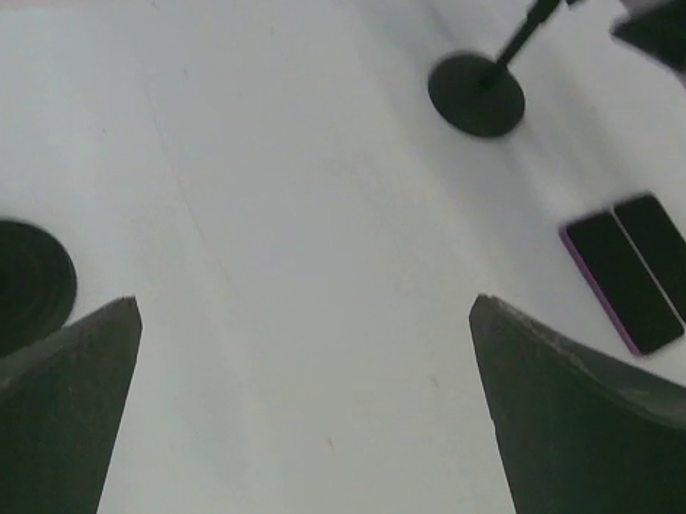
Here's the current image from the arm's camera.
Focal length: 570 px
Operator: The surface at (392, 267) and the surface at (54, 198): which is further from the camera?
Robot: surface at (392, 267)
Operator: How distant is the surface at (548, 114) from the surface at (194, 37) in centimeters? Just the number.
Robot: 40.4
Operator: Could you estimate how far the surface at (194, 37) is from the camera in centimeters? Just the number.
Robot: 55.6
